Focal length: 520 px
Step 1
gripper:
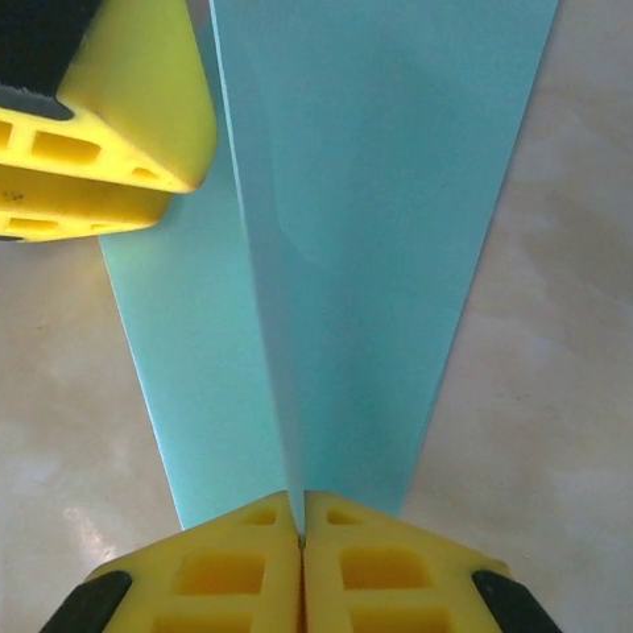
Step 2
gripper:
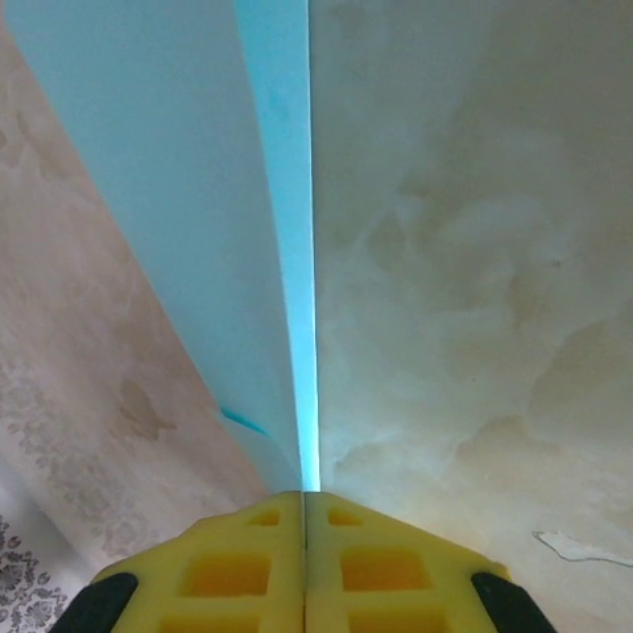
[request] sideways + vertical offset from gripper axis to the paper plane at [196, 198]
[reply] 23 millimeters to the left / 48 millimeters up
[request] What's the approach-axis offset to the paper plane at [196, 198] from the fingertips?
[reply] 42 millimeters
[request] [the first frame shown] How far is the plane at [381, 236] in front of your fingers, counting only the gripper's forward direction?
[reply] 43 millimeters
